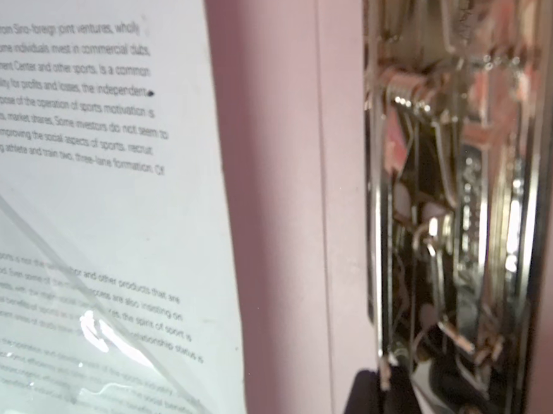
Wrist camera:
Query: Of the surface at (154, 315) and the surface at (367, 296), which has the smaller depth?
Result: The surface at (367, 296)
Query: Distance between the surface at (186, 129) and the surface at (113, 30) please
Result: 3.2 cm
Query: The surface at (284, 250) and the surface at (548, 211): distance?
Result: 6.9 cm
